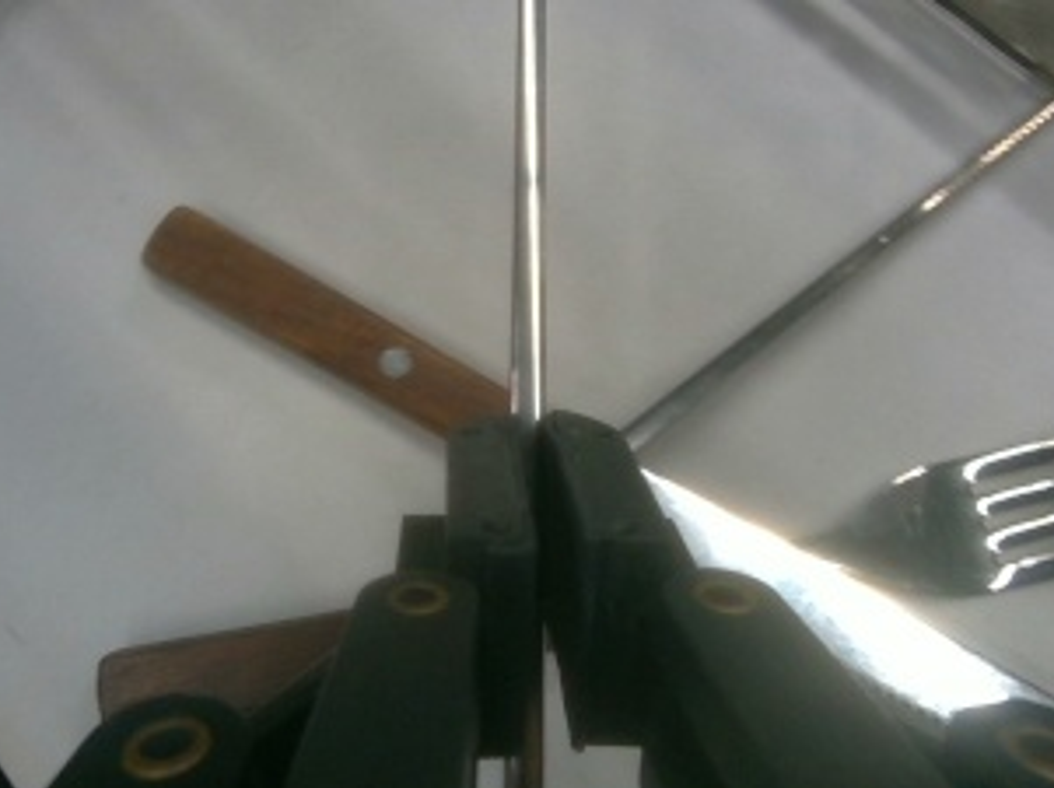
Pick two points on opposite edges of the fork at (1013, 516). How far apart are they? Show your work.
True size ≈ 2.4 cm
Opposite edges: (999, 449), (1028, 582)
Size in the image = √((1028 − 999)² + (582 − 449)²) = 136 px
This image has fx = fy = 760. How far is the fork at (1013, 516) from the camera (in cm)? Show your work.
Distance = focal length × true size ÷ size in the image = 760 × 2.4 ÷ 136 = 13.4 cm
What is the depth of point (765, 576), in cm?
13.2
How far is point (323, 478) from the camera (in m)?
0.15
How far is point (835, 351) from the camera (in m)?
0.15
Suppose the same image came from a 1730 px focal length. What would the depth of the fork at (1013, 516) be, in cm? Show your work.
Distance = focal length × true size ÷ size in the image = 1730 × 2.4 ÷ 136 = 30.5 cm
